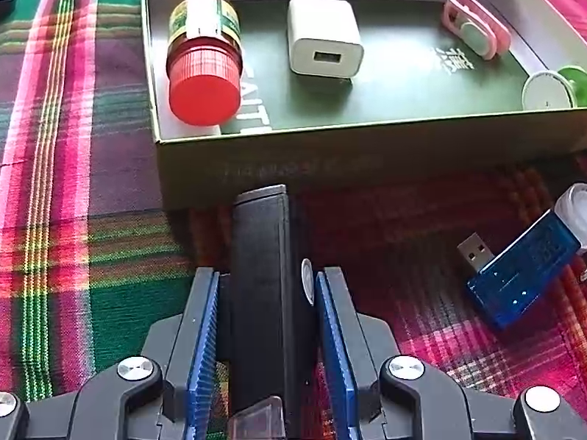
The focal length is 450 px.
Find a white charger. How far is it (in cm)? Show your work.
Pixel: (325, 37)
Opposite edges: (287, 37), (360, 37)
Apparent size = 360 - 287 = 73 px
True size ≈ 3.3 cm
Depth = focal length × true size / apparent size = 450 × 3.3 / 73 = 20.3 cm
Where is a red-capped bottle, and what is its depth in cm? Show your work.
Pixel: (204, 62)
Opposite edges: (165, 59), (242, 59)
Apparent size = 242 - 165 = 77 px
True size ≈ 3.0 cm
Depth = focal length × true size / apparent size = 450 × 3.0 / 77 = 17.5 cm
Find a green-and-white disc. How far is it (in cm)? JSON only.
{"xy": [560, 90], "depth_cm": 18.1}
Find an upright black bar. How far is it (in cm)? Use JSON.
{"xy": [264, 305], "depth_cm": 10.4}
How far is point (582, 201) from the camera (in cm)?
15.7
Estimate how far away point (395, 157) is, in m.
0.16
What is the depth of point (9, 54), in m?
0.20
